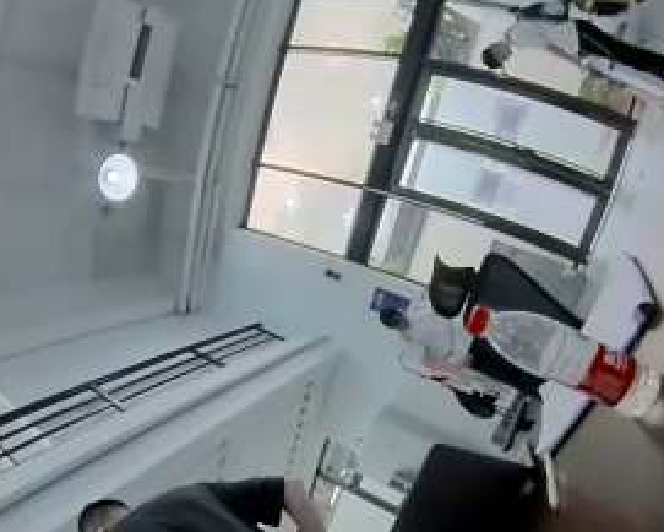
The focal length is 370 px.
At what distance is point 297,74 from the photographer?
4.719m

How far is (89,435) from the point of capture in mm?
1854

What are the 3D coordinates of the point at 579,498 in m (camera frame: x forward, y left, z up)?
(0.342, -0.315, -0.263)

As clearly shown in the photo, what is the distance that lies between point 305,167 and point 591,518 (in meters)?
4.737

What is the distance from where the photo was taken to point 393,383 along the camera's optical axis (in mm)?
4057

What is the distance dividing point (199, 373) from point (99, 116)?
298.2 cm

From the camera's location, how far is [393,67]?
4239mm

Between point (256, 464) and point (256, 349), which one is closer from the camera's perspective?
point (256, 464)

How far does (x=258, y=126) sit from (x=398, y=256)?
245.5 centimetres

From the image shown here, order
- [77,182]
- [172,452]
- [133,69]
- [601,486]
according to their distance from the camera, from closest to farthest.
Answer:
[601,486] → [172,452] → [133,69] → [77,182]

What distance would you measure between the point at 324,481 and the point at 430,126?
4.697 m

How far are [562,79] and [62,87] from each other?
5019 millimetres

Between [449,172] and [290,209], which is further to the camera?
[290,209]

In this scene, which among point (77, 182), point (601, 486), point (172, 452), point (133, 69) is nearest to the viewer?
point (601, 486)

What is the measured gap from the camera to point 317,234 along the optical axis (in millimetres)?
4692

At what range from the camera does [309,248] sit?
453.0 centimetres

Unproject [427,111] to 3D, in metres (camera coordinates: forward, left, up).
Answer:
(4.162, -1.029, 1.738)

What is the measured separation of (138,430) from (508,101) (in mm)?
4523

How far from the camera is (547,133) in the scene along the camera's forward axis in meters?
3.672

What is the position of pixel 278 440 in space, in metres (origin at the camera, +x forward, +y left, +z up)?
(3.942, 0.645, -1.999)

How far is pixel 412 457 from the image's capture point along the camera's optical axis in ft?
11.741

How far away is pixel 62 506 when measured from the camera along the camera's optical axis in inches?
54.70
